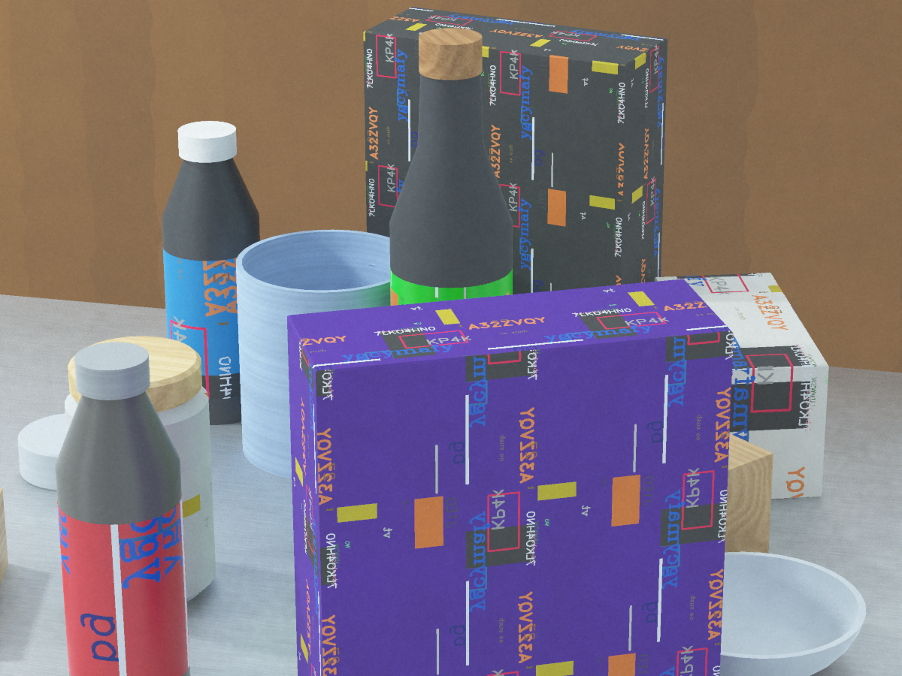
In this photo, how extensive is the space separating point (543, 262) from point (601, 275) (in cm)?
3.3

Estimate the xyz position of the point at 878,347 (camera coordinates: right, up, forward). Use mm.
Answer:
(280, -6, 1688)

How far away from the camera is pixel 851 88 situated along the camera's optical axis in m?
1.63

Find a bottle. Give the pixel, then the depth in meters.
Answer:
(208, 258), 1.331 meters

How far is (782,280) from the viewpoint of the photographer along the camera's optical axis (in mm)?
1686

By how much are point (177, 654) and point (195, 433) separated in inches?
4.47

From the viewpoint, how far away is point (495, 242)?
123.4 cm

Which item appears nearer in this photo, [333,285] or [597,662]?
[597,662]

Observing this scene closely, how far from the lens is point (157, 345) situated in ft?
3.84

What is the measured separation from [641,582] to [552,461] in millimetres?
67

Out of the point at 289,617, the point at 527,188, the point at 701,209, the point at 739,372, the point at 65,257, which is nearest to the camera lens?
the point at 289,617

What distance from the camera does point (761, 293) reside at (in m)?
1.34

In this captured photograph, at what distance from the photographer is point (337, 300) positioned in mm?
1265

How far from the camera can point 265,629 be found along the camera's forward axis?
3.797ft

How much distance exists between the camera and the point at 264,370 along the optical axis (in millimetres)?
1291

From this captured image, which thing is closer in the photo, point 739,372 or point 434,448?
point 434,448

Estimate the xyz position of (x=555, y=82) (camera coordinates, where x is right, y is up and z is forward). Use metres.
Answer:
(0.053, 0.130, 1.307)

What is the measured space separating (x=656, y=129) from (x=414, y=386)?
42.8 centimetres
